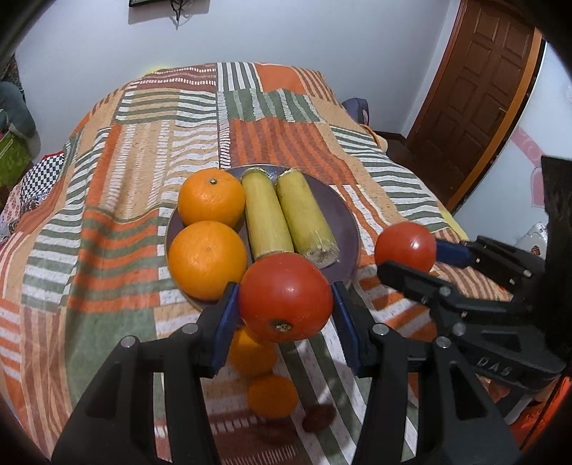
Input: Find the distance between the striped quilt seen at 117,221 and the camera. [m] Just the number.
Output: 0.20
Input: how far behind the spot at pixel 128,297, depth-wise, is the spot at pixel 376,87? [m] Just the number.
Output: 1.20
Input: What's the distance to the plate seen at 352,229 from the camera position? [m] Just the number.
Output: 0.22
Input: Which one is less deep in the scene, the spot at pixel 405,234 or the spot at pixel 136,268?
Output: spot at pixel 405,234
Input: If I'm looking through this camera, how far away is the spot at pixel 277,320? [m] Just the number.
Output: 0.09
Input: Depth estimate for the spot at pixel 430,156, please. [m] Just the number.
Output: 1.63
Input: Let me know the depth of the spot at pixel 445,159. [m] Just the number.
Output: 1.50
